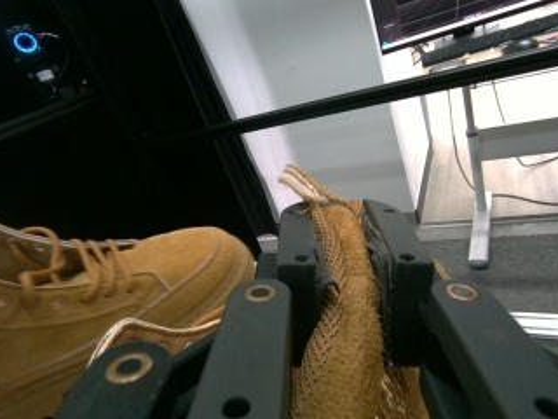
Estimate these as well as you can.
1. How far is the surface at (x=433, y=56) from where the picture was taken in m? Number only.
1.24
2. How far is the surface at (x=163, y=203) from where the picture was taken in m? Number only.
1.48
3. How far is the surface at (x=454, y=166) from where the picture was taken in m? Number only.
2.03
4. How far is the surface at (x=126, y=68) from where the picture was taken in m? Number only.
1.28
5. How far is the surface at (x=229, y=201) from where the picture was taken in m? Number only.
1.48
